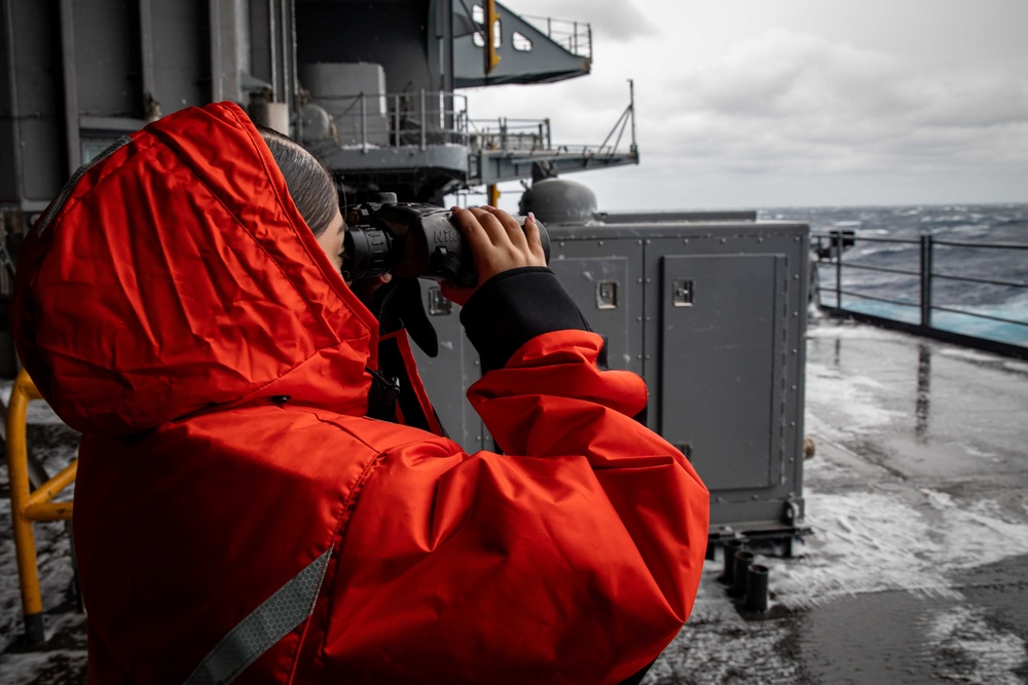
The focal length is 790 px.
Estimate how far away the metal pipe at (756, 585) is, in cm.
332.8
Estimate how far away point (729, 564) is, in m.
3.631
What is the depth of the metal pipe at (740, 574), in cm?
345.9
